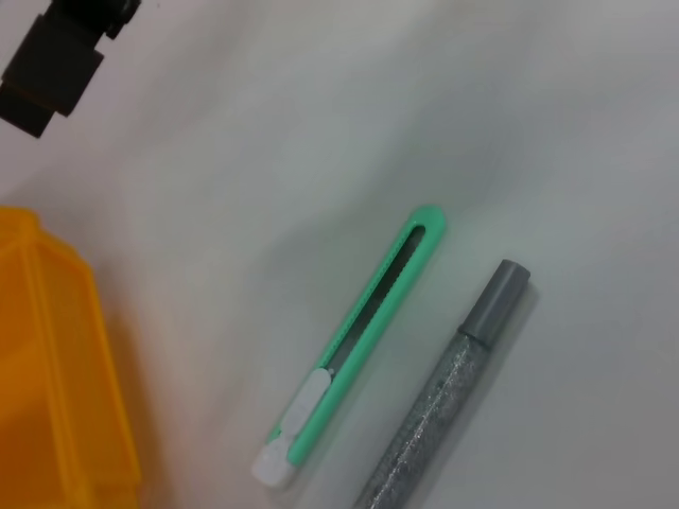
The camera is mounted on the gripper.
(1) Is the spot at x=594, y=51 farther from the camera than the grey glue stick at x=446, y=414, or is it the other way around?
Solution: the spot at x=594, y=51
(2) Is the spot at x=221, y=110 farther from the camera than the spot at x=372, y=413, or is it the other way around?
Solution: the spot at x=221, y=110
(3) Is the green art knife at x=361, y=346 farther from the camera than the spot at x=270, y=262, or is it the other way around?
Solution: the spot at x=270, y=262
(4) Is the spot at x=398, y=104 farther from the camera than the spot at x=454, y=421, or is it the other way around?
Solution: the spot at x=398, y=104
